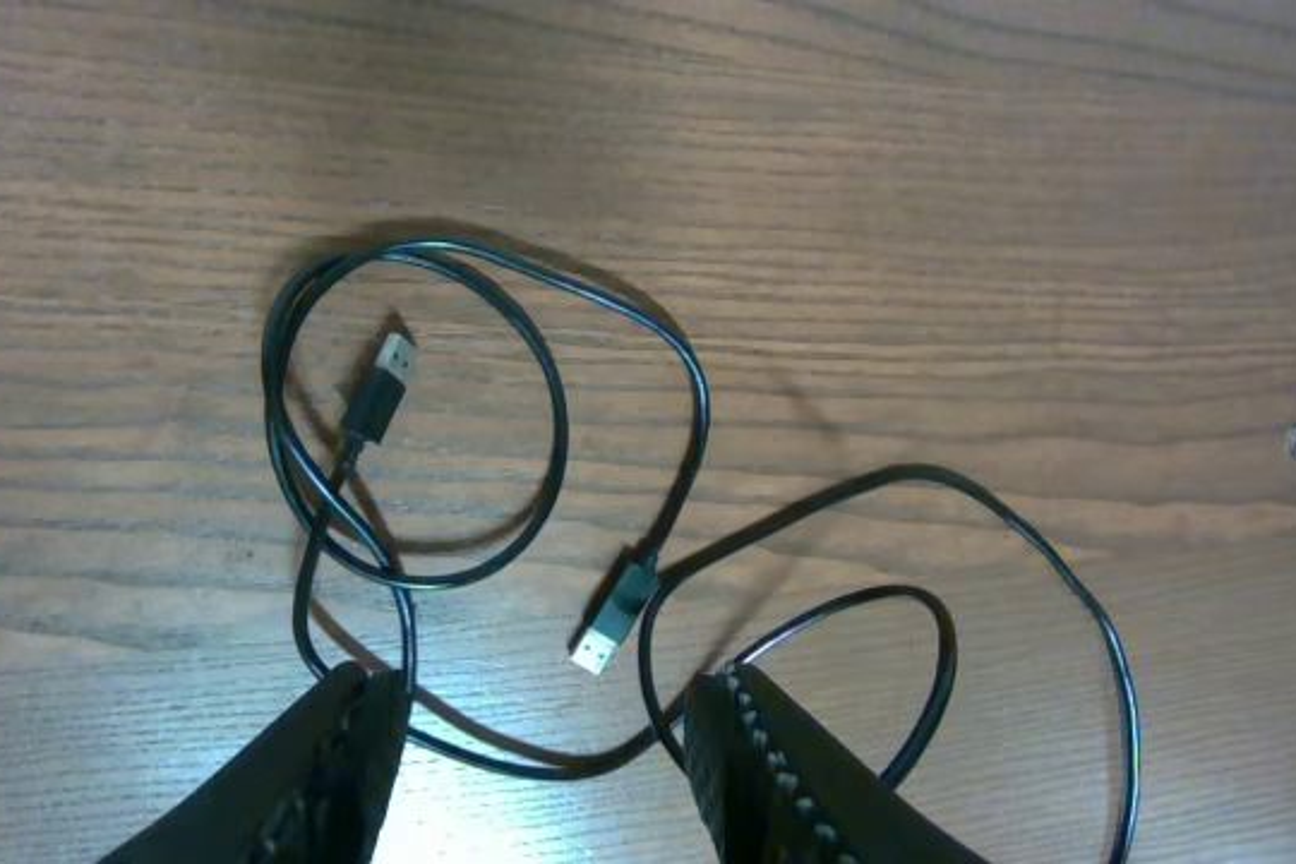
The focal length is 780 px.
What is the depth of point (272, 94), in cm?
23.7
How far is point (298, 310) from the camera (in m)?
0.239
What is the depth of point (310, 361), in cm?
24.5
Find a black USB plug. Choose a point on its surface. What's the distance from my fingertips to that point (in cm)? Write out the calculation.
Where the fingertips would meet: pixel (539, 708), depth ≈ 9.5 cm
Black USB plug: pixel (380, 394), depth ≈ 24.0 cm
Forward = object depth - fingertip depth = 24.0 - 9.5 = 14.5 cm
Right of the fingertips ≈ -5.0 cm
Down from the fingertips ≈ -4.5 cm
Total distance = √(forward² + right² + down²) = √(14.5² + (-5.0)² + (-4.5)²) = 16.0 cm
